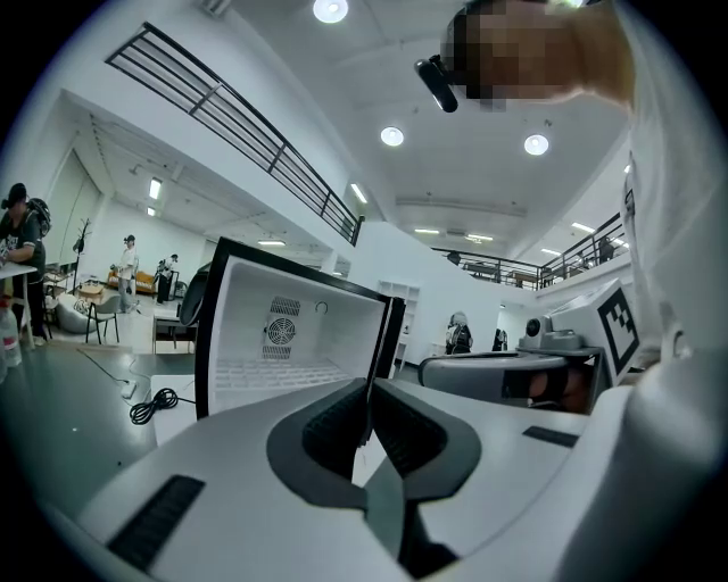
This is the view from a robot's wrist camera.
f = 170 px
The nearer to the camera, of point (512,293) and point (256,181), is point (256,181).
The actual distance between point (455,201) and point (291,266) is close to 5.8 metres.
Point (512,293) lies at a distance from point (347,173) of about 5.7 metres.
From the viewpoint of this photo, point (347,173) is 4.0 metres away.
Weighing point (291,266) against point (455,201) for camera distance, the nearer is point (291,266).
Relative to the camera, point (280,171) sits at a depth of 2.5 metres.
